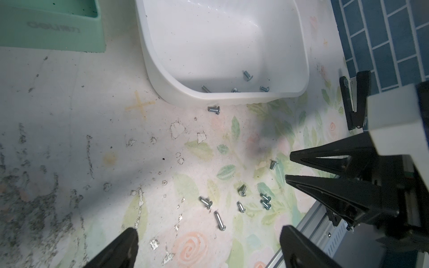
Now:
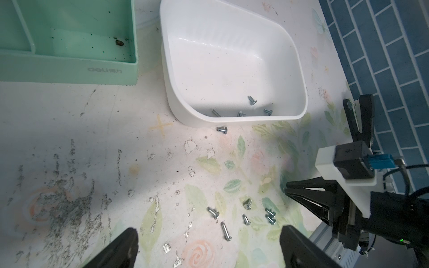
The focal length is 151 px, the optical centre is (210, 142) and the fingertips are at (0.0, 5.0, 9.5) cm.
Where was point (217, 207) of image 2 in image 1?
[209, 195]
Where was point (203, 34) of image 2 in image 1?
out of view
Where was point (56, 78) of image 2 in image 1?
out of view
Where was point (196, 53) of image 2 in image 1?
[181, 14]
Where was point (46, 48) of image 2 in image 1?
out of view
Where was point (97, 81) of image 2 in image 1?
[47, 45]
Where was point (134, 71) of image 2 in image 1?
[97, 31]
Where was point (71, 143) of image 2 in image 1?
[20, 128]
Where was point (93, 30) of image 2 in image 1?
out of view
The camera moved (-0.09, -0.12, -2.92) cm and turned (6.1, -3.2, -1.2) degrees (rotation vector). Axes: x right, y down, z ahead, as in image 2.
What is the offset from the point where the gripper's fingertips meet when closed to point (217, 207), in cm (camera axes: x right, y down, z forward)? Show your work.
In image 1: (209, 195)
Lens distortion: small
Corrected for the turn = (209, 195) rotated by (-6.1, 3.2, 1.2) degrees = (216, 214)
Disparity in y = 214 - 207 = 7 px, too small to triangulate
Depth: about 23.0 cm
Right of the camera: about 1.0 cm
Down from the camera: about 9.3 cm
Offset = (right, down, depth) - fingertips = (1.0, 9.3, 23.0) - (0.0, 5.0, 9.5) = (1.0, 4.3, 13.5) cm
Between the fingers? no
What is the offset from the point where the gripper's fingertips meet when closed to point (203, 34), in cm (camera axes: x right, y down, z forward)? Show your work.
In image 1: out of view, so can't triangulate
Depth: about 24.9 cm
Right of the camera: about -1.1 cm
Down from the camera: about -16.7 cm
Offset = (right, down, depth) - fingertips = (-1.1, -16.7, 24.9) - (0.0, 5.0, 9.5) = (-1.1, -21.7, 15.4) cm
Between the fingers? no
